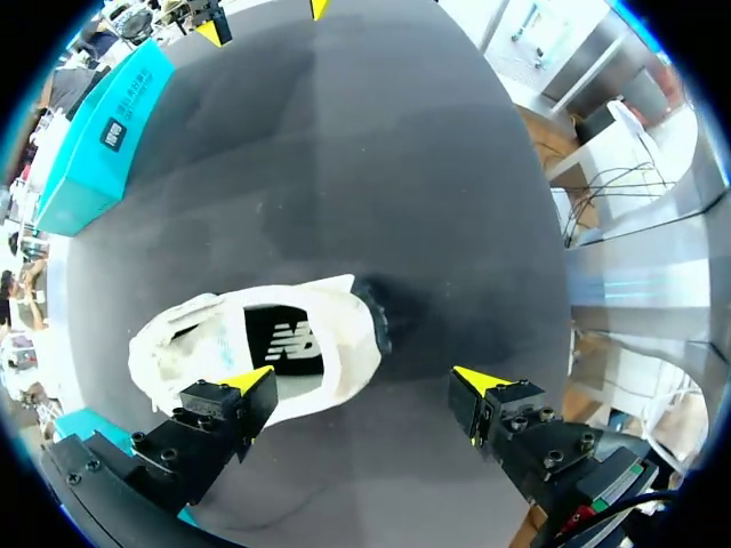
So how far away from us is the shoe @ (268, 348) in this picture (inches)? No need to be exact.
7 inches
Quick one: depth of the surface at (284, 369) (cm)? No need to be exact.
18 centimeters
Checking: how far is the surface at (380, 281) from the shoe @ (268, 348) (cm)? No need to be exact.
12 centimeters
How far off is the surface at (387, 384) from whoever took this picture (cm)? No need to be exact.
22 centimeters
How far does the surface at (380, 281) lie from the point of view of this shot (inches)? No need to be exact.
9 inches
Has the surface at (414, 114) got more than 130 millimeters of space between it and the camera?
yes
